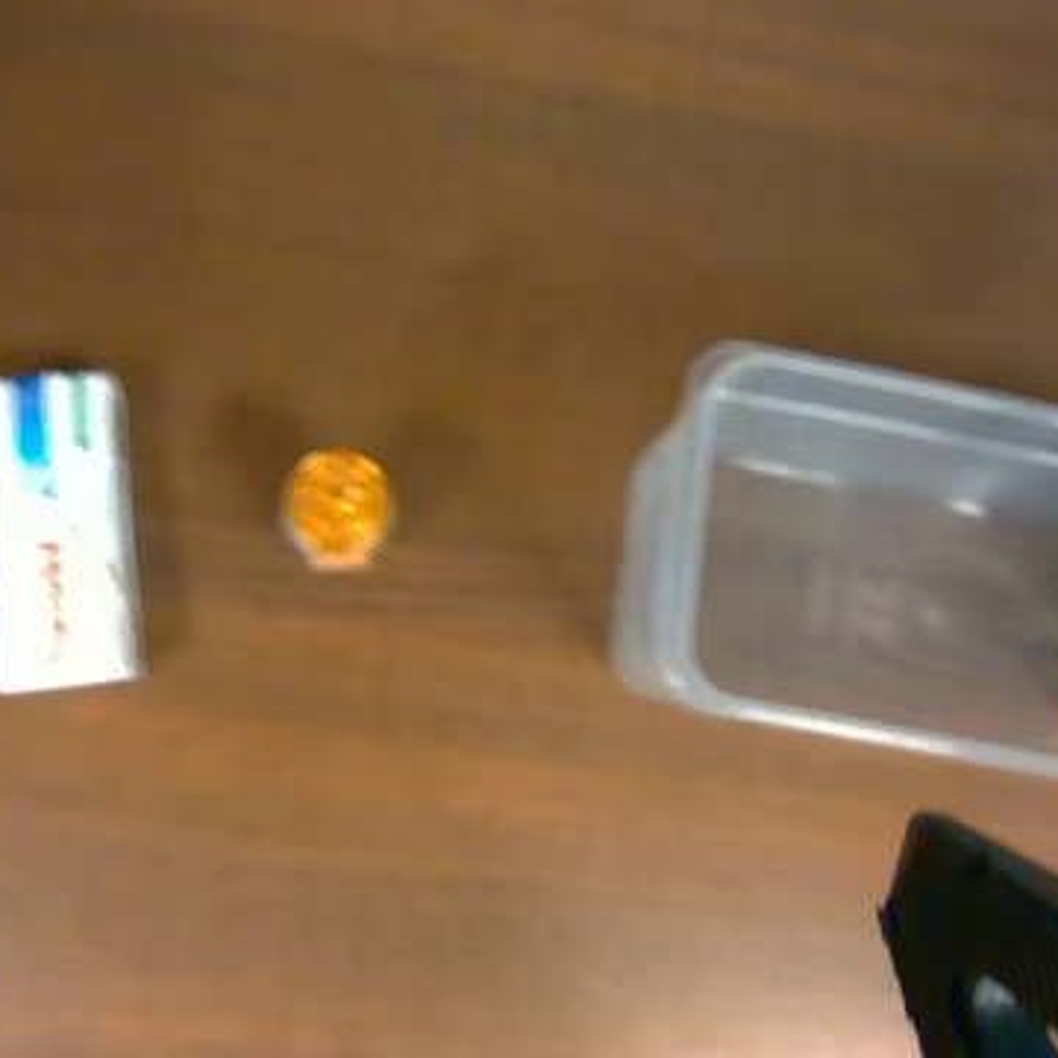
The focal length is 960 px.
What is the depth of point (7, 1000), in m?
0.354
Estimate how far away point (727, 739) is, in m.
0.410
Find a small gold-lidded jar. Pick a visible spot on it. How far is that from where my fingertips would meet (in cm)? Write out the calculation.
Where the fingertips would meet: pixel (430, 869), depth ≈ 9.5 cm
Small gold-lidded jar: pixel (339, 504), depth ≈ 36.0 cm
Ahead = object depth − fingertip depth = 36.0 − 9.5 = 26.5 cm
Right of the fingertips ≈ -3.7 cm
Down from the fingertips ≈ -4.4 cm
Total distance = √(ahead² + right² + down²) = √(26.5² + (-3.7)² + (-4.4)²) = 27.1 cm
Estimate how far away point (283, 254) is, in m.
0.436
